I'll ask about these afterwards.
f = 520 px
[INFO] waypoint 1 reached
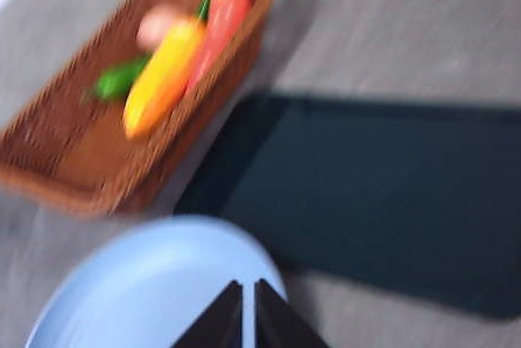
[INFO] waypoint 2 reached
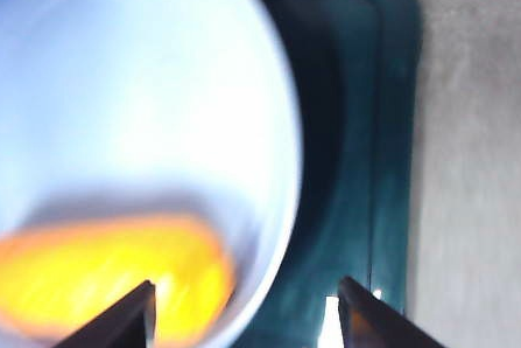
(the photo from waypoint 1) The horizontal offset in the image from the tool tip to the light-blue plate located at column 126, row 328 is 88 millimetres to the left.
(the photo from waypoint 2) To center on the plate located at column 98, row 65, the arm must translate left.
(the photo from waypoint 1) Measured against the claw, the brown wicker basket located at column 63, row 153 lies left.
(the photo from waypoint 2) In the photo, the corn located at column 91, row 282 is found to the left of the gripper.
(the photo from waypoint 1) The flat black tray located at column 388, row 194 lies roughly 268 millimetres from the fingertips.
